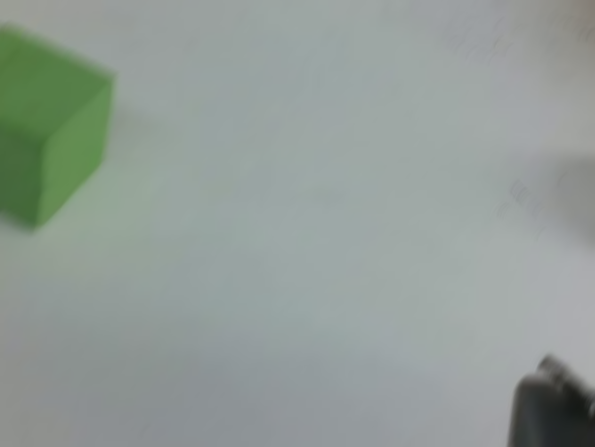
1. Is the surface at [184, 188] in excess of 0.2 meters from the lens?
yes
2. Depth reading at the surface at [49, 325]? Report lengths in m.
0.231
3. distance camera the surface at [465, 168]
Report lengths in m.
0.319
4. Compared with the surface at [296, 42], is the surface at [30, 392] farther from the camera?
no
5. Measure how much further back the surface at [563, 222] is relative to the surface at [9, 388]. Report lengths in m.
0.096
